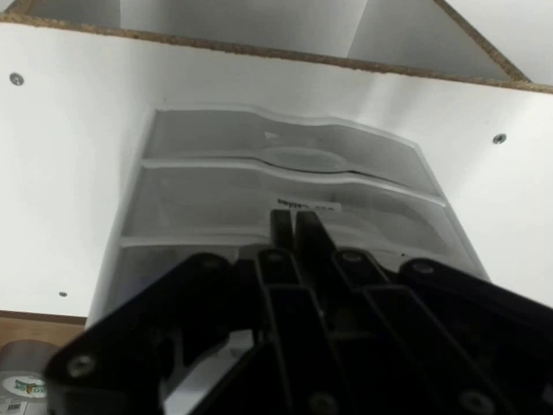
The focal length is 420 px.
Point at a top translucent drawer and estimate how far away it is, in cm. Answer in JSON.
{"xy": [339, 147], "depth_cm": 23.4}
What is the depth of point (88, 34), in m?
0.223
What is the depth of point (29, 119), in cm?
26.1
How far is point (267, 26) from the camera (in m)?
0.499
